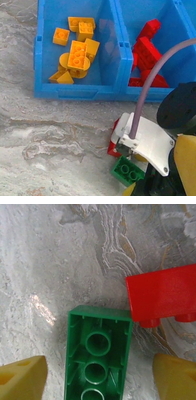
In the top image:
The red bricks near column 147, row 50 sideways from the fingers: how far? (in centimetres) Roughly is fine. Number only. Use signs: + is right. +15
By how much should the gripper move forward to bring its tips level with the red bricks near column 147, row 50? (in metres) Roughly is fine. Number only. 0.35
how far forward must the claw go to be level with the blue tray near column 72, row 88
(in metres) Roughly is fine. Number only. 0.25
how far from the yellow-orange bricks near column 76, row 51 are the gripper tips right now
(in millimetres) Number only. 329
